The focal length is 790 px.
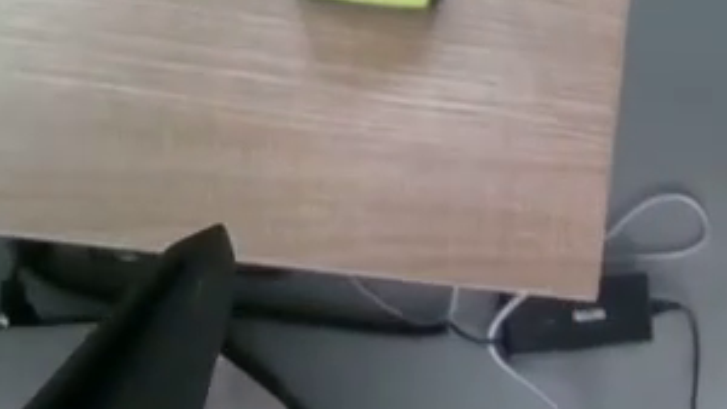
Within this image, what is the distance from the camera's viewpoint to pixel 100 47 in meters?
0.362

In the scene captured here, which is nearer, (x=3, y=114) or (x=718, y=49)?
(x=3, y=114)

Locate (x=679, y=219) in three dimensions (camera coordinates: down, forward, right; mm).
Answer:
(19, 1081, 452)

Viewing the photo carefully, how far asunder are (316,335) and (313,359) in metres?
0.033

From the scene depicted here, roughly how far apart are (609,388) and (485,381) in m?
0.178

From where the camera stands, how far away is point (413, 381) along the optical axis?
106.6cm

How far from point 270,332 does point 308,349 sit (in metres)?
0.056

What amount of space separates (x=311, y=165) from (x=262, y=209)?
0.028m

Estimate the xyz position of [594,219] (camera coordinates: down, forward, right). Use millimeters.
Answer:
(6, 341, 103)

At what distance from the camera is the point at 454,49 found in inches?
13.84

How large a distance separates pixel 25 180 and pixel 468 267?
190mm

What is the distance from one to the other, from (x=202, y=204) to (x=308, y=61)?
0.249 ft

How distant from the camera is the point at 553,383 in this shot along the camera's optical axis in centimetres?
106.3

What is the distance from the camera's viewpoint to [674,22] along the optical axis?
1.126 meters

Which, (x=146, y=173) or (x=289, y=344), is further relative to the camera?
(x=289, y=344)

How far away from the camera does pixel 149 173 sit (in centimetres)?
35.1

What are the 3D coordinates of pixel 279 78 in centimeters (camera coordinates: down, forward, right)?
(-5.3, 35.2, -3.4)

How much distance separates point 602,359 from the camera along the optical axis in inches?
41.92

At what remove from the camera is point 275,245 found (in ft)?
1.125

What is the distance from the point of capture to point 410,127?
0.348m

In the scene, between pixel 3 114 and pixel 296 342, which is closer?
pixel 3 114
